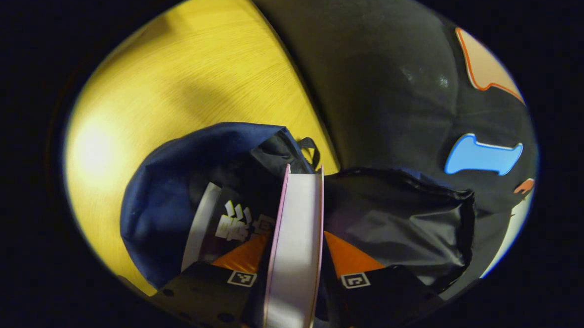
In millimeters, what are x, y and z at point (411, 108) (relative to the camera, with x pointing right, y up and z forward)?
(197, 108, 196)

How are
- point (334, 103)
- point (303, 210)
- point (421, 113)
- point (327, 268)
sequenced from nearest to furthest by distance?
point (327, 268) → point (303, 210) → point (421, 113) → point (334, 103)

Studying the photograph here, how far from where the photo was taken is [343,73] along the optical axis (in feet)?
0.698

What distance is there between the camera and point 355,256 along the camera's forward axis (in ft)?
0.295

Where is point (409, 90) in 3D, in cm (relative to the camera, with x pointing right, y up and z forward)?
(17.8, 13.2, 17.0)

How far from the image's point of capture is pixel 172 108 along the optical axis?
0.129 m

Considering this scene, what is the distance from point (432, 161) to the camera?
0.842ft

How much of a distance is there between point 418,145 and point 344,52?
0.246 meters

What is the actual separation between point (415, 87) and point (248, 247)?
30.7cm

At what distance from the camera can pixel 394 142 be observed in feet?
0.922

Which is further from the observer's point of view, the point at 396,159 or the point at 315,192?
the point at 396,159

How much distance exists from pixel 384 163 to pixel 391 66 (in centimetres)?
26.9

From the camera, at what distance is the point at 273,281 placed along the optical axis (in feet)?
0.265

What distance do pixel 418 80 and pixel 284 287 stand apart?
312mm

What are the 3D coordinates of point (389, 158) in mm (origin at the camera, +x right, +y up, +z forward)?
(232, 17, 329)

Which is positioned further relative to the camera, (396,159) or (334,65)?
(396,159)

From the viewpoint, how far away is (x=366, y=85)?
0.210 meters

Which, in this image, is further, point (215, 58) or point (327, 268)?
point (215, 58)

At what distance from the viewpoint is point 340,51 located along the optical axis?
0.578 ft

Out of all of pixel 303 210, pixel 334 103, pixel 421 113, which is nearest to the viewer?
pixel 303 210

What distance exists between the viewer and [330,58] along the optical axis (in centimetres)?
19.7

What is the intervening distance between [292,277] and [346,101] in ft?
0.994
